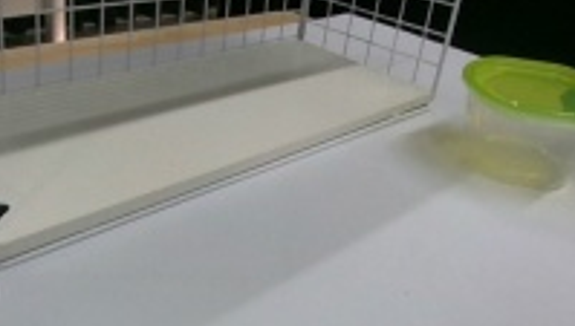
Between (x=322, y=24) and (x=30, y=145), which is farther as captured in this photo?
(x=322, y=24)

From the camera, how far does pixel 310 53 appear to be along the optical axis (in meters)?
0.591

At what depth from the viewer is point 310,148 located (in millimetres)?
437

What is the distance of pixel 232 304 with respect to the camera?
28.7 cm

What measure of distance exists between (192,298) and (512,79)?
1.004 feet

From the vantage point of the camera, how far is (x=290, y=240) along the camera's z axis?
34.1 cm

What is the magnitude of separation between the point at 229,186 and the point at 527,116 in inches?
7.68

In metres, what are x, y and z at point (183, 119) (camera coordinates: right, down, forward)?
(-0.071, -0.029, 0.420)

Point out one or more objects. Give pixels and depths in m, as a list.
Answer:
- tub (538, 113): 0.410 m

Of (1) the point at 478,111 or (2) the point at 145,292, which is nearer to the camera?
(2) the point at 145,292

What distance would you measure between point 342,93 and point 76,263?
0.929 ft

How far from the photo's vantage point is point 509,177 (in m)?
0.445

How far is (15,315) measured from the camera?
257 mm

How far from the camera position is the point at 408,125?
1.685 ft

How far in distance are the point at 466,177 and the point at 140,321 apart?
0.265m

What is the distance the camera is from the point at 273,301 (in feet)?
0.963

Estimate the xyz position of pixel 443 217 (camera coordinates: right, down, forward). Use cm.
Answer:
(9.4, 3.4, 39.1)

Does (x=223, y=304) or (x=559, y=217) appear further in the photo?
(x=559, y=217)
